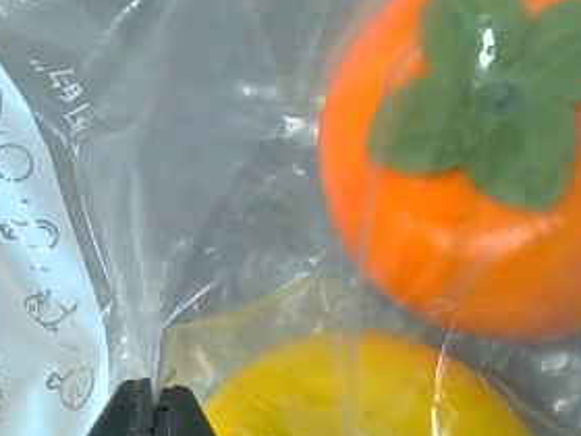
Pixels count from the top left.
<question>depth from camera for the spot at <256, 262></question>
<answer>Roughly 24.0 centimeters.</answer>
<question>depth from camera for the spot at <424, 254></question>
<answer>Roughly 17.2 centimeters.</answer>
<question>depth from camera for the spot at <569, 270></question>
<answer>Roughly 16.5 centimeters.</answer>
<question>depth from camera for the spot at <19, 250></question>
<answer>Roughly 18.0 centimeters.</answer>
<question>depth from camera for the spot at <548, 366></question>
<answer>Roughly 20.7 centimeters.</answer>
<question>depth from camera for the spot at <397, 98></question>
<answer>Roughly 17.8 centimeters.</answer>
